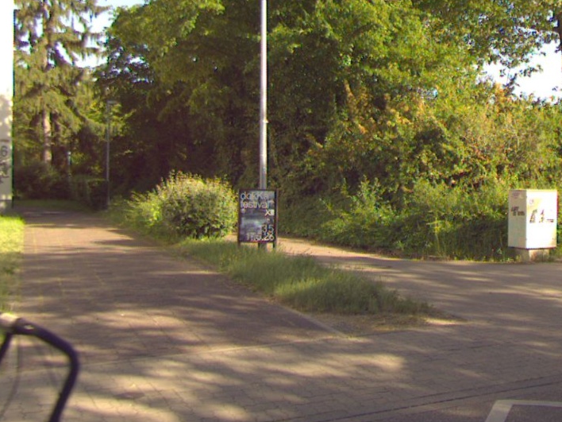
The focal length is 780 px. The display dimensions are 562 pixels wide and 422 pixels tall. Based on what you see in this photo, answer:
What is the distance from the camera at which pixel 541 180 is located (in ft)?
52.1

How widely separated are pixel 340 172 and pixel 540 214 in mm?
8283

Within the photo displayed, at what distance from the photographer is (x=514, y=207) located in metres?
13.8

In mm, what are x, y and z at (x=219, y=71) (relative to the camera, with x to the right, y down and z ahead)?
(-2332, -5201, 30847)

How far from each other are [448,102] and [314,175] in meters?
6.30

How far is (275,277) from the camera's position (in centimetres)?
1023

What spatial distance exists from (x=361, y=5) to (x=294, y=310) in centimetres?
1139

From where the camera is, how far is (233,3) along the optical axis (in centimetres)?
2105

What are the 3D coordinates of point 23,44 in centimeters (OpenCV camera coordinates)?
(-1574, -995, 5042)

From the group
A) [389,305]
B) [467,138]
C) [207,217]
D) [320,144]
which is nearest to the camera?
[389,305]

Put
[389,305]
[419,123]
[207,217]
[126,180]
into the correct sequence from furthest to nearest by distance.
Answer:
1. [126,180]
2. [419,123]
3. [207,217]
4. [389,305]

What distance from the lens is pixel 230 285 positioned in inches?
417

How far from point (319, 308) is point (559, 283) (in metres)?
3.60

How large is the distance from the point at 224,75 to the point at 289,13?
909cm

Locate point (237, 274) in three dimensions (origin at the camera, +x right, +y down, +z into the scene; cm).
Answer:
(-58, 86, 1128)

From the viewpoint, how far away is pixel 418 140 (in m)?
19.1

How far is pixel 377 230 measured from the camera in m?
16.9

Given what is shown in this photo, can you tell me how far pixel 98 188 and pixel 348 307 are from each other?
27.6 meters

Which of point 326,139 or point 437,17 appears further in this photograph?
point 437,17

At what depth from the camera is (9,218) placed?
26409 mm

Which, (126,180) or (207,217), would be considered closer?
(207,217)

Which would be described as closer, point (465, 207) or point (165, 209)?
point (465, 207)

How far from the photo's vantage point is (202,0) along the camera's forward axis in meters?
19.3
